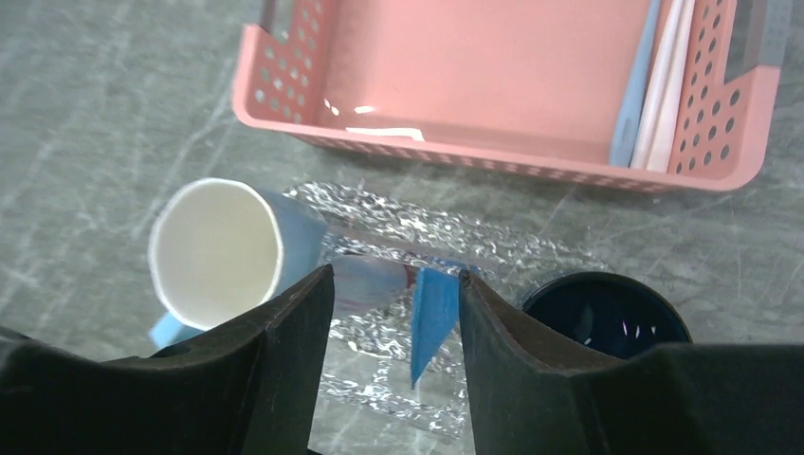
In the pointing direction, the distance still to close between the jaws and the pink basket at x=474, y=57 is 8.6 inches.
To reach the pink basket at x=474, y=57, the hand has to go right.
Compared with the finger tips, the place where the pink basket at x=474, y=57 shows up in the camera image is higher.
